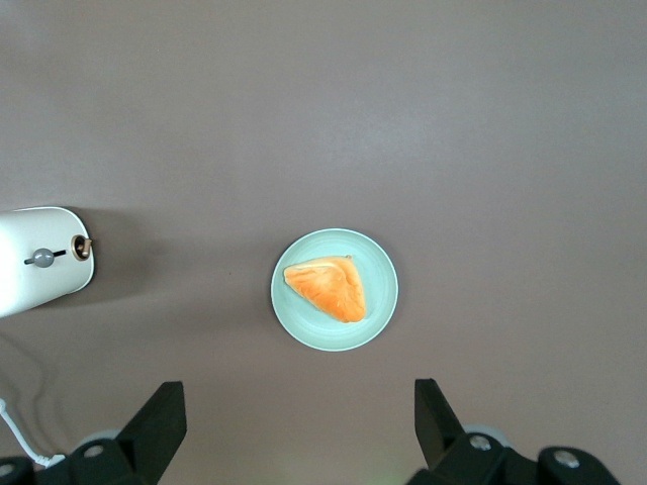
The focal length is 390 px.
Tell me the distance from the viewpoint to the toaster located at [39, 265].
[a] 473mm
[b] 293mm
[a] 473mm

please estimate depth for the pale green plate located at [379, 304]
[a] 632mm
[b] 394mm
[a] 632mm

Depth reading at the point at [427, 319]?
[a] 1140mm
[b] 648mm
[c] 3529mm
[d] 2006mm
[b] 648mm

